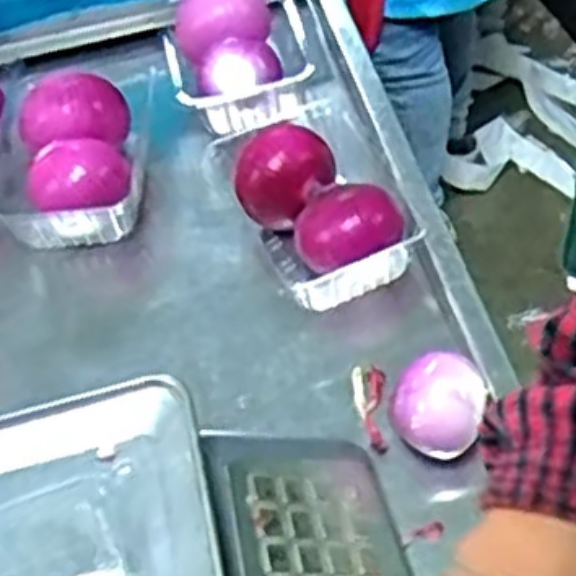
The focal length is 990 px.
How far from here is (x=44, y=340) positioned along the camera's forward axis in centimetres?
75.3

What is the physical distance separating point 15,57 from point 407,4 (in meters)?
0.619

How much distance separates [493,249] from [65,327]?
3.553 ft

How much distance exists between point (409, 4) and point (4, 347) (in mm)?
855

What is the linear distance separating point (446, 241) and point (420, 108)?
829mm

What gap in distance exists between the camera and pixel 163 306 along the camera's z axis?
0.754 meters

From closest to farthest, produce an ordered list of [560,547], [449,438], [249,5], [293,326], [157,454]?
[560,547] < [157,454] < [449,438] < [293,326] < [249,5]

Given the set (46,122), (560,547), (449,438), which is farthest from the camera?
(46,122)

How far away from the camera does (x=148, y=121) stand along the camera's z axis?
0.876 m

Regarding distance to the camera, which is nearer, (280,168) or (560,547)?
(560,547)

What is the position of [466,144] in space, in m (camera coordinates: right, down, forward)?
(0.342, -0.276, 1.882)

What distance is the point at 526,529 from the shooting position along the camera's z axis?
36.6cm

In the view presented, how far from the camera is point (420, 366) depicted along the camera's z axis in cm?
61.2

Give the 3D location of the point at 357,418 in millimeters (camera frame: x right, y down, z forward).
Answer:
(46, 86, 655)

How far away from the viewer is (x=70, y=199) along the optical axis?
0.765m

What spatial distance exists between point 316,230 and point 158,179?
0.194 m

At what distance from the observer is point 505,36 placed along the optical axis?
215.7cm

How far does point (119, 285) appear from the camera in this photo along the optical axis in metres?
0.800

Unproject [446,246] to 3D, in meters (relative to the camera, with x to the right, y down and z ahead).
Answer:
(0.111, -0.029, 0.686)

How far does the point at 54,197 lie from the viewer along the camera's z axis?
76.5cm

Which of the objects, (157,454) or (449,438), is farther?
(449,438)

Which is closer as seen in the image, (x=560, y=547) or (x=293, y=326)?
(x=560, y=547)

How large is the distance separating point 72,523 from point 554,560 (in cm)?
27.1
